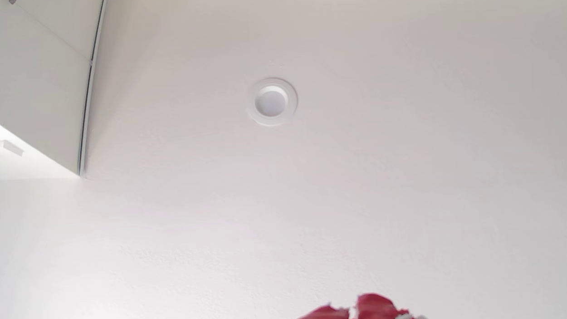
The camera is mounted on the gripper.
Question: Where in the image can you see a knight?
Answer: not in view

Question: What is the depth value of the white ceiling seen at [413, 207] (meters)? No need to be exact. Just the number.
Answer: 1.5

